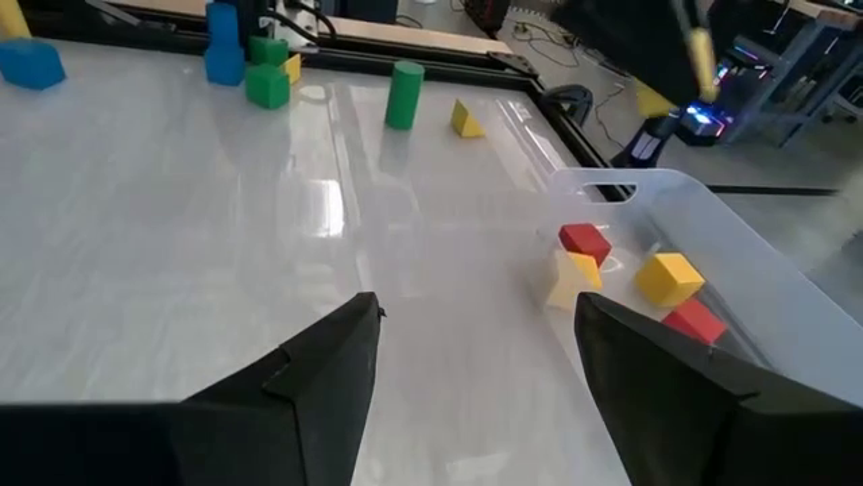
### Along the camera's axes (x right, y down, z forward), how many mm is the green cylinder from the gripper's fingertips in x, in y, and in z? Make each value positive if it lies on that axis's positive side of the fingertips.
-39, -169, 334

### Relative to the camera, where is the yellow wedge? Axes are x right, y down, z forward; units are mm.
39, -130, 474

